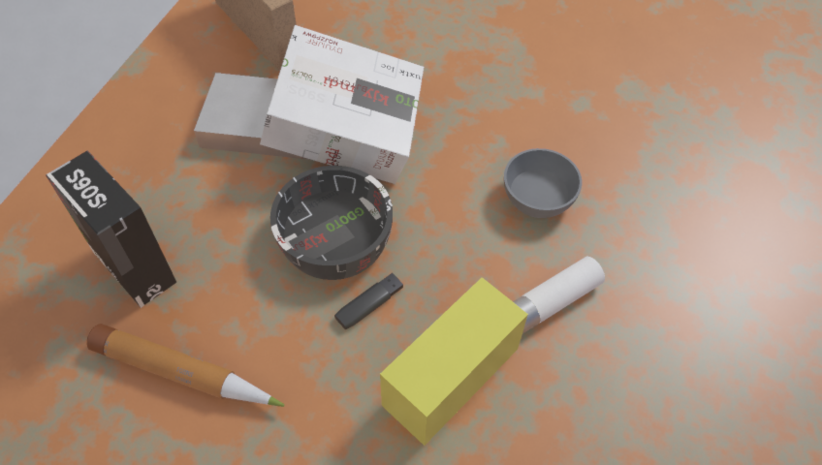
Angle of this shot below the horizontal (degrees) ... 56
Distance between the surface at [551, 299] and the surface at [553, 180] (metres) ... 0.110
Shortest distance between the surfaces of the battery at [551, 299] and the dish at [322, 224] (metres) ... 0.090
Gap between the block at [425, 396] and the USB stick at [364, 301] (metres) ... 0.048
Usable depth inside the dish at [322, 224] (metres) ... 0.021
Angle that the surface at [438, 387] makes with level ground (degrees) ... 0
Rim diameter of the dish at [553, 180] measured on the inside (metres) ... 0.052
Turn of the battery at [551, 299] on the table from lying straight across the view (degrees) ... 34
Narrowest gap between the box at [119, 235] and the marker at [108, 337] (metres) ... 0.022
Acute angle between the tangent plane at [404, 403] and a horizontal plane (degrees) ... 89
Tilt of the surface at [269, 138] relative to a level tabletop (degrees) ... 90
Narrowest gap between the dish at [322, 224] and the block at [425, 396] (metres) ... 0.072
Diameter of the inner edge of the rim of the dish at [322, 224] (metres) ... 0.075
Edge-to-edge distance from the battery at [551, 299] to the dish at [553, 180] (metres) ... 0.038
